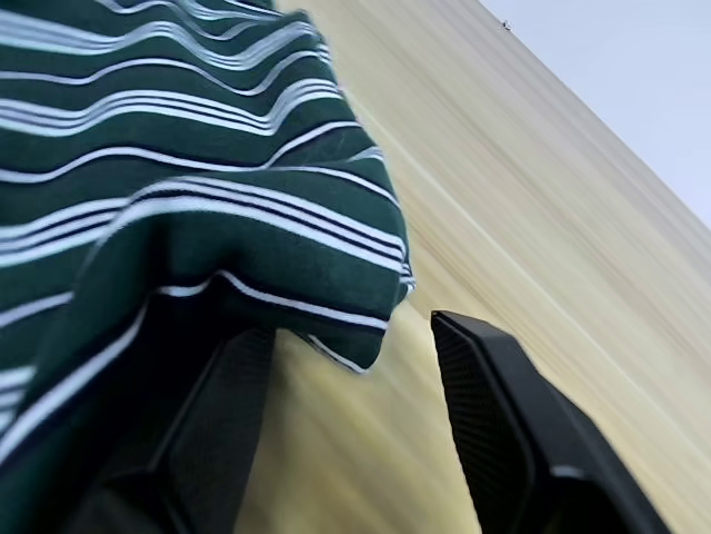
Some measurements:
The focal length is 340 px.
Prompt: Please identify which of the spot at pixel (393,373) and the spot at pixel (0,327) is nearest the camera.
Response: The spot at pixel (0,327).

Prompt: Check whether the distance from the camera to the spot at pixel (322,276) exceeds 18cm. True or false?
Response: False.

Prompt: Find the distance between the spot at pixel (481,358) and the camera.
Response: 7.0cm.

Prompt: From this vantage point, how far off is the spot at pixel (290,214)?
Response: 7.2cm.

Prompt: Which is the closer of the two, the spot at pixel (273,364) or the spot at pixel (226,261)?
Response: The spot at pixel (226,261).

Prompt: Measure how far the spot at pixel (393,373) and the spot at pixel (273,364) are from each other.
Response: 3.9cm.

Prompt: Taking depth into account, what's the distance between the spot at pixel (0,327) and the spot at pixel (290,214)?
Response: 6.4cm.

